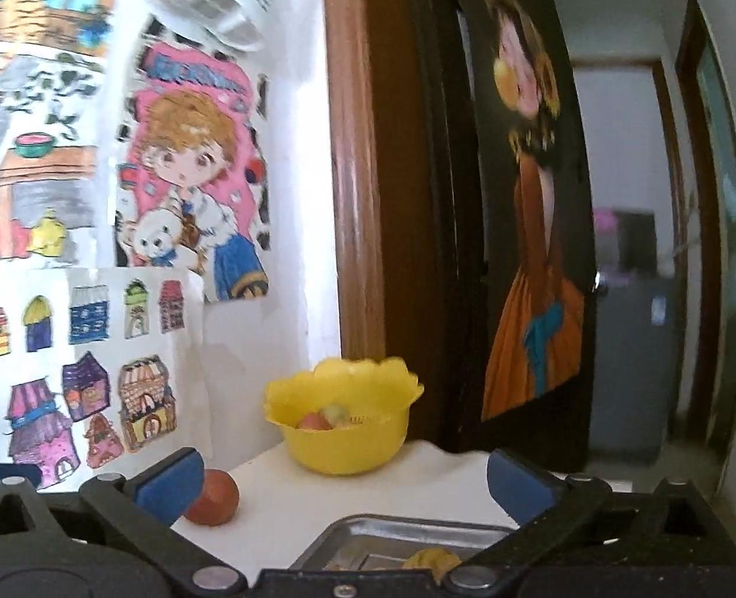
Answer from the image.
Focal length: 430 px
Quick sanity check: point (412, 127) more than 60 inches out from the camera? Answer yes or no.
no
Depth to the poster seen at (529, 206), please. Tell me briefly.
Estimated at 41.7 inches.
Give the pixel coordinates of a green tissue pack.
The camera can't see the green tissue pack from here.
